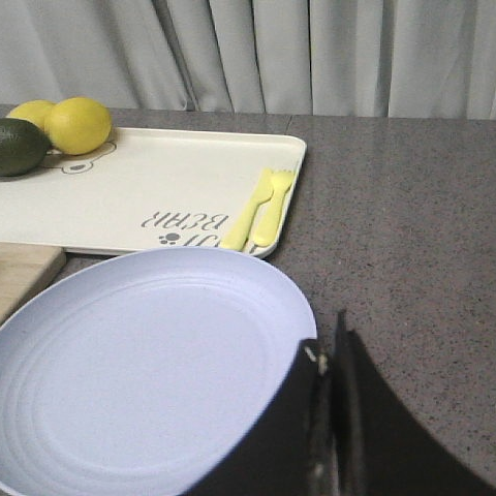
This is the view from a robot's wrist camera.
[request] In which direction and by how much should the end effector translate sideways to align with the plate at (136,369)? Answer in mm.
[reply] Left 137 mm.
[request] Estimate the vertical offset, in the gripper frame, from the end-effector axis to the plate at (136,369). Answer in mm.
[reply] Down 149 mm.
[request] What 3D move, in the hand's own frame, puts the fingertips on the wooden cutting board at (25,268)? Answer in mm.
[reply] Left 263 mm / down 112 mm / forward 309 mm.
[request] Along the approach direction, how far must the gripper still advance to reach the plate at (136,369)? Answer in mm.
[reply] 213 mm.
